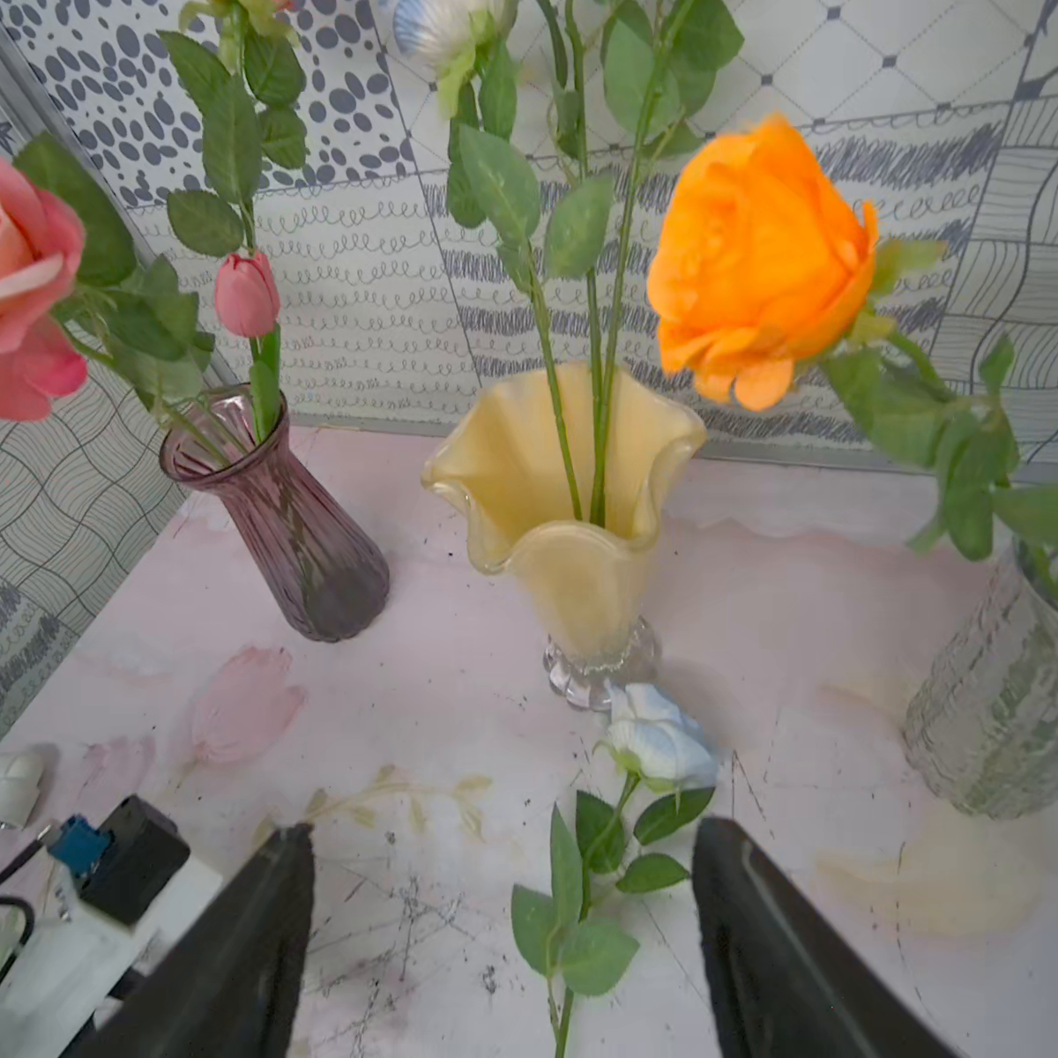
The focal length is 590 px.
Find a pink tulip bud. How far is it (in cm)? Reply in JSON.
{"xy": [249, 302], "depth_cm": 34.6}
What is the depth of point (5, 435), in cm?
60.2
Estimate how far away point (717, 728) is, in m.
0.431
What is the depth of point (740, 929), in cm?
7.5
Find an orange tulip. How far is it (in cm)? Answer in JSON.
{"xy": [761, 277], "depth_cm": 15.5}
